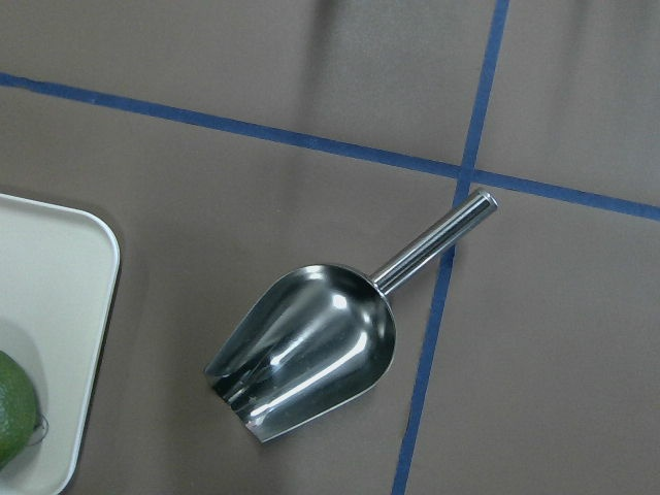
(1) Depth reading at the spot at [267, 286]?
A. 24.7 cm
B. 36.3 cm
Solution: B
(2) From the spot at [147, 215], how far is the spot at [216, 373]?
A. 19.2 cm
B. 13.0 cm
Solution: B
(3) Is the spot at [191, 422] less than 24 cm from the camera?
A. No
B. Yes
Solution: A
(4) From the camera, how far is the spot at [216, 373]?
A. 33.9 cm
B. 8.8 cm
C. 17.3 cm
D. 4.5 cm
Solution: A
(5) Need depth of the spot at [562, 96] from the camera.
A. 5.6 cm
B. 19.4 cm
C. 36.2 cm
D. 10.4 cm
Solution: C
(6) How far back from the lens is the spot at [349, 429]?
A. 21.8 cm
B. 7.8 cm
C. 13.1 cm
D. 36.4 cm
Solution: D
